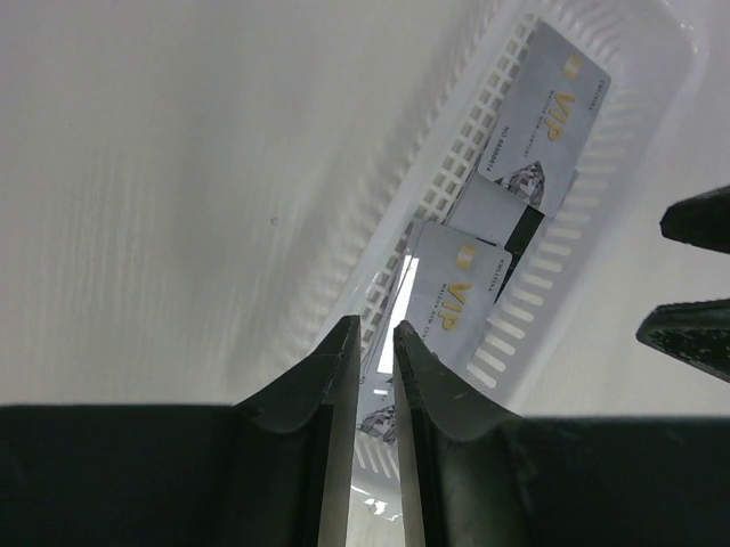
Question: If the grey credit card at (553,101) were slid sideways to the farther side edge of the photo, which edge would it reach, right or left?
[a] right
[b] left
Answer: b

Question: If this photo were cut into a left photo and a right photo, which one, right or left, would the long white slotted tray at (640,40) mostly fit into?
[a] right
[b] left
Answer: a

